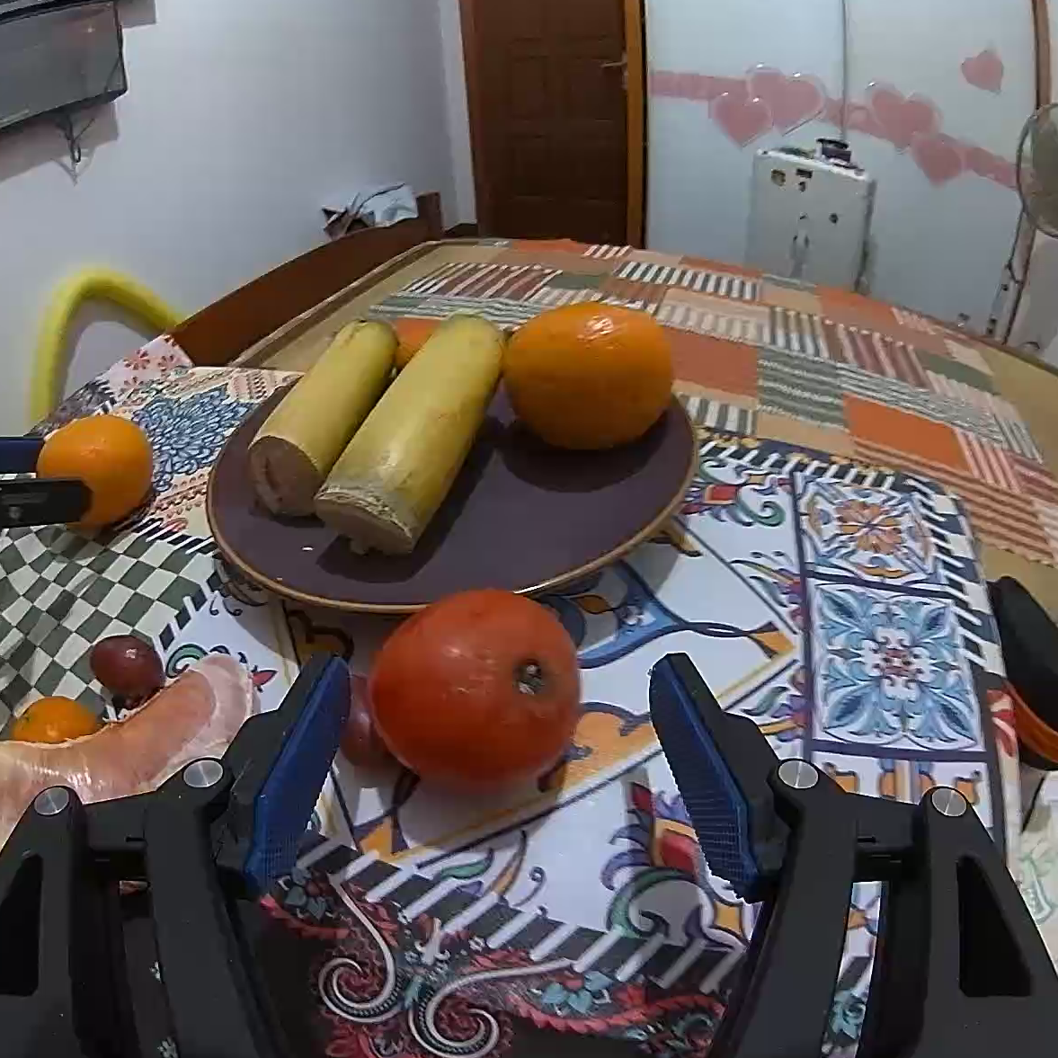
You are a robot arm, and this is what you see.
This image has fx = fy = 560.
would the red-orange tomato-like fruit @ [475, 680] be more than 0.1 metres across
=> no
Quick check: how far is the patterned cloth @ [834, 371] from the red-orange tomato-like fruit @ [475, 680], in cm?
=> Roughly 80.2 centimetres in a straight line.
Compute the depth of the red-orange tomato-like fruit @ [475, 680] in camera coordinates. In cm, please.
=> Approximately 10.5 centimetres.
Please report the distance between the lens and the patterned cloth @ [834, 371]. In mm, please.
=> It's about 679 millimetres away.
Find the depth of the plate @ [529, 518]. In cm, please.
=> 19.4 centimetres or so.
